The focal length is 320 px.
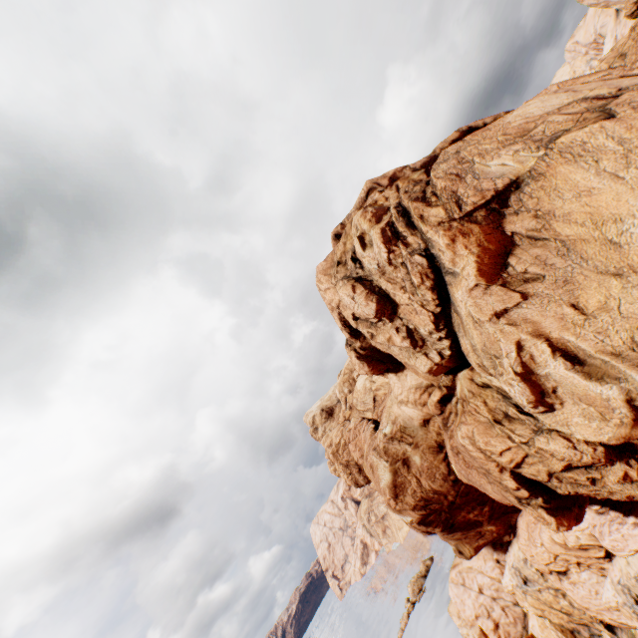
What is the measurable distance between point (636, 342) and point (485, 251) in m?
7.12

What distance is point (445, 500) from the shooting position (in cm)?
2742

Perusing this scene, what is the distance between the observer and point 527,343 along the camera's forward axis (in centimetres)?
1395

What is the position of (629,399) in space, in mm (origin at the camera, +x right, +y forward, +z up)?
(11529, 11844, -2979)

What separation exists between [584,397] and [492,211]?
10213 mm

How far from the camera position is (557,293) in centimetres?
1432

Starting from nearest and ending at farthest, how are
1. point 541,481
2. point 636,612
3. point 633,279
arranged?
point 633,279 → point 541,481 → point 636,612

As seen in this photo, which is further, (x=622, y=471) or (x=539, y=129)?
(x=539, y=129)

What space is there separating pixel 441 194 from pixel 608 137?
24.5ft

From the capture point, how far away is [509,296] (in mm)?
15289

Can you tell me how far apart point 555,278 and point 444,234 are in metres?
5.50

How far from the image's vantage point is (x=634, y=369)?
11.4 m

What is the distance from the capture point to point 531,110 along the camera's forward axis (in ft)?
64.4

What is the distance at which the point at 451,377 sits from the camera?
21.3m

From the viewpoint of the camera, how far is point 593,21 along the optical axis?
75.9 metres

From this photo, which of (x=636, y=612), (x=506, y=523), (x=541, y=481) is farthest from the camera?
(x=506, y=523)

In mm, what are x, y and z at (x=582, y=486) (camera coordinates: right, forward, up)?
(12915, 15625, -8228)

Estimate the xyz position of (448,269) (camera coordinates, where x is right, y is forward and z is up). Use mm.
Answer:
(7012, 17328, 2680)

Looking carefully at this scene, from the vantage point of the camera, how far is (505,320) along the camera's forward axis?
587 inches

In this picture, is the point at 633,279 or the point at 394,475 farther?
the point at 394,475

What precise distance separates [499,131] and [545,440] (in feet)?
58.9

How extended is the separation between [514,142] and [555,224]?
19.8 ft

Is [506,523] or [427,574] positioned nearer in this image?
[506,523]
